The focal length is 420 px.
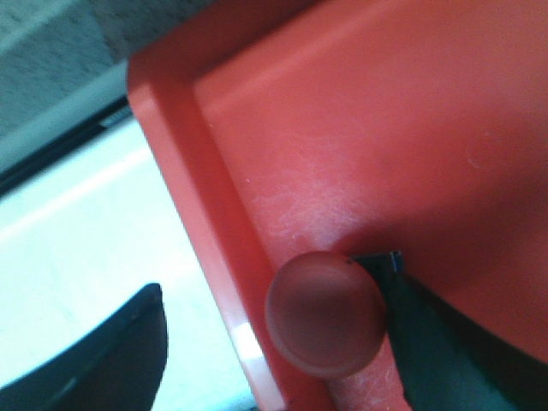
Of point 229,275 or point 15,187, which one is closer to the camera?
point 229,275

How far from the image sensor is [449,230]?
0.193 metres

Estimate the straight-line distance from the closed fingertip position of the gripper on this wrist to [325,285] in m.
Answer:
0.015

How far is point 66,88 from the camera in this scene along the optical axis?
18.2 centimetres

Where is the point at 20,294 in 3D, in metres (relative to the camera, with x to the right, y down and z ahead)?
(-0.151, 0.060, 0.255)

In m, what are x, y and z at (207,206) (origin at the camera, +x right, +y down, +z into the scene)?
(-0.030, 0.005, 0.198)

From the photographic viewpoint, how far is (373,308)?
0.389 ft

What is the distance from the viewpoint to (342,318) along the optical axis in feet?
0.389

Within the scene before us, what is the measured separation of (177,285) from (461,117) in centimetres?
16.6

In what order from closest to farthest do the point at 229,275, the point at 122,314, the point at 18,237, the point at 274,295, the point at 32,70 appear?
the point at 122,314
the point at 274,295
the point at 32,70
the point at 229,275
the point at 18,237

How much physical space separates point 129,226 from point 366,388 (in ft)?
0.491

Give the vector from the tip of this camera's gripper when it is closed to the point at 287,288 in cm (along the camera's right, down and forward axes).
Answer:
(0.2, -0.5, 0.8)

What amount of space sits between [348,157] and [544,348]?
117 mm

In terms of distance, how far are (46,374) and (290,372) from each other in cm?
13.1

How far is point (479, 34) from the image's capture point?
19.8 centimetres

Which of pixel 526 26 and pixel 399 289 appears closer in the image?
pixel 399 289

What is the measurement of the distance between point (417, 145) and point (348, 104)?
3.9 cm

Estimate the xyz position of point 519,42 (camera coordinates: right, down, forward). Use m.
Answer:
(0.113, -0.070, 0.193)

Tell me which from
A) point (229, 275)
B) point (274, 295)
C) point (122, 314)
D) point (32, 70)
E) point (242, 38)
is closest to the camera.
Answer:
point (122, 314)

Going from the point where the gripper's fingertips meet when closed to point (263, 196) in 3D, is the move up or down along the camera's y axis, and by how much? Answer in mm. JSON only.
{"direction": "up", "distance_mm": 31}

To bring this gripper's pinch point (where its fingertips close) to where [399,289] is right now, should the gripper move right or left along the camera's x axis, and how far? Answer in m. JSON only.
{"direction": "right", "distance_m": 0.028}

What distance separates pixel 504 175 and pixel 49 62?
19.5 centimetres

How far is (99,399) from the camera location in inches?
2.91

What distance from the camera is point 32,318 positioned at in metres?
0.251

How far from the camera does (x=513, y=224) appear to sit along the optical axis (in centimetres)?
18.7

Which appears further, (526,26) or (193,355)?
(193,355)

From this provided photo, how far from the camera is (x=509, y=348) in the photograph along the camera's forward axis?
0.253ft
